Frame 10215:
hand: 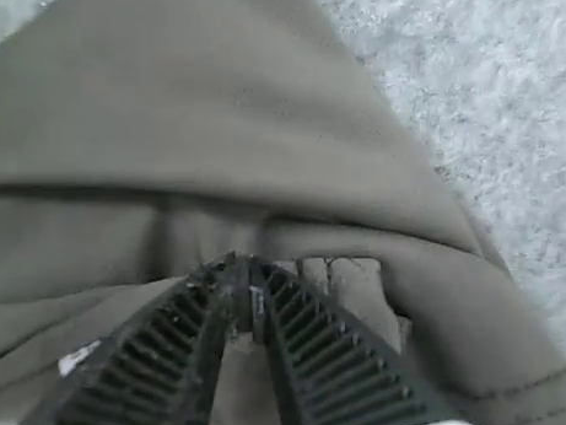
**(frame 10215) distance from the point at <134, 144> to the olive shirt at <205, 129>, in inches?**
0.7 inches

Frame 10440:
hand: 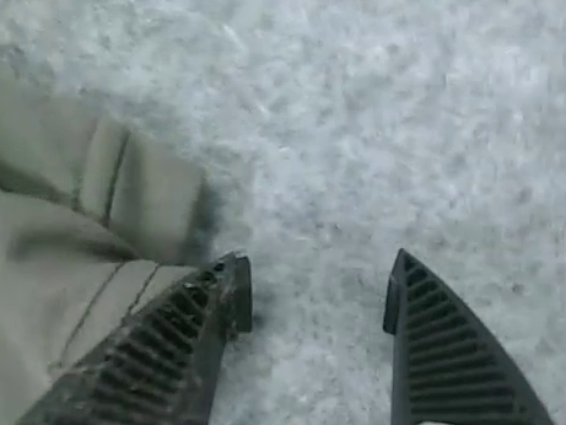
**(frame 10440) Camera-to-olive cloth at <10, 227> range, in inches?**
5.0 inches

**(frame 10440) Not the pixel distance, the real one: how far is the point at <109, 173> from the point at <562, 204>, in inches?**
4.5 inches

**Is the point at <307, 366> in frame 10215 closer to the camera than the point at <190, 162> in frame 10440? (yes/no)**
yes

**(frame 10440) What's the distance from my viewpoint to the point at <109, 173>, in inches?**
5.0 inches

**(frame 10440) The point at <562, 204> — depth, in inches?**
5.7 inches

